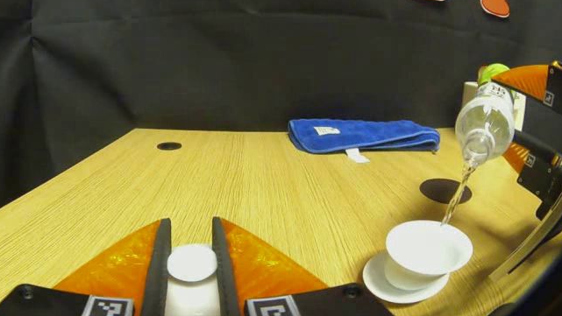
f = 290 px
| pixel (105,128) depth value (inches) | 25 |
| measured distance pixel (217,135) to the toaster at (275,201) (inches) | no toaster visible |
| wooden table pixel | (259,188) |
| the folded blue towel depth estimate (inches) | 25 |
